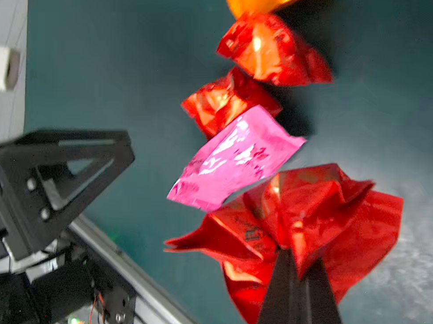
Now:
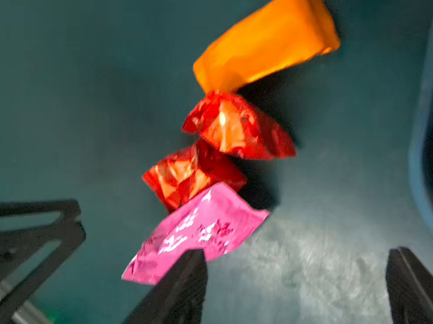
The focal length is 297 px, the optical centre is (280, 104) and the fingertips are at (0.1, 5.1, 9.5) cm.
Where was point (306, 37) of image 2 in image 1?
out of view
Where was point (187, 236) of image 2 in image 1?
[225, 160]
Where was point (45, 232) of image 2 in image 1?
[99, 149]
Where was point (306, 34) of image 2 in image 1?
out of view
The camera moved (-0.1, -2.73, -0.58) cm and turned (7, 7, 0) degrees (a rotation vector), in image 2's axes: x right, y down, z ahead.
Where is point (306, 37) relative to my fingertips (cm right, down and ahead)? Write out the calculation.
In image 1: out of view, so can't triangulate
Depth by eye: about 22.6 cm
Right of the camera: about 2.0 cm
Down from the camera: about -4.7 cm
Offset = (right, down, depth) - fingertips = (2.0, -4.7, 22.6) - (0.1, 5.1, 9.5) = (1.9, -9.8, 13.1) cm
Would the fingertips close on that exact spot? no
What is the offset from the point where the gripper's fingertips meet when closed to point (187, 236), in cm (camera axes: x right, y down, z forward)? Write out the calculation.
In image 1: (225, 160)
Lens distortion: small, but non-square pixels can throw off triangulation
Depth by eye: about 24.4 cm
Right of the camera: about -7.7 cm
Down from the camera: about 10.2 cm
Offset = (right, down, depth) - fingertips = (-7.7, 10.2, 24.4) - (0.1, 5.1, 9.5) = (-7.8, 5.1, 14.9) cm
Would the fingertips close on that exact spot? no
